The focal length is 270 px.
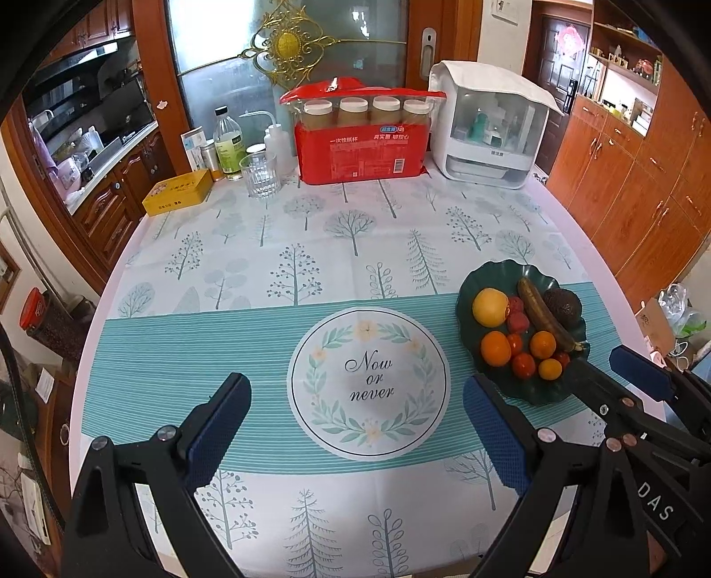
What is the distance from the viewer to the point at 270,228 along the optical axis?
493 mm

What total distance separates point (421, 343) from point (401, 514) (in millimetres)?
223

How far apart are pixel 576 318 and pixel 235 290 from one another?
21.25 inches

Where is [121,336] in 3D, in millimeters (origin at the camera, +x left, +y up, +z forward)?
(415, -63, 355)

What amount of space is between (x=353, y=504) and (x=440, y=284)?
33.3 cm

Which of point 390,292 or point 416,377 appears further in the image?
point 390,292

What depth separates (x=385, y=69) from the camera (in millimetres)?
522

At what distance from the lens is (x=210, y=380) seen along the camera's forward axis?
32.3 centimetres

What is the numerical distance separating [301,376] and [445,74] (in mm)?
644

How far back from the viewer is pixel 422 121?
18.33 inches

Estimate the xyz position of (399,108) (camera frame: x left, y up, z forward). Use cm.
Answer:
(-9.2, 38.7, 44.3)

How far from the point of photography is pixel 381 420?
0.299 meters

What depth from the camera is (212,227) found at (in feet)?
1.654

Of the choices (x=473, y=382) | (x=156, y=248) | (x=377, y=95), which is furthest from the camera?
(x=156, y=248)

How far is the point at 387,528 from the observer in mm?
223

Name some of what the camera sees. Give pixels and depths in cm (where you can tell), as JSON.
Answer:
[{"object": "yellow tin", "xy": [178, 192], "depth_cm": 52.8}, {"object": "white cabinet box", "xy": [491, 128], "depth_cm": 47.5}, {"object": "glass", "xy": [260, 175]}]

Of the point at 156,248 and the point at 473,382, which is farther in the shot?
the point at 156,248

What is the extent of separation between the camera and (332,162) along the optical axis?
0.523 metres
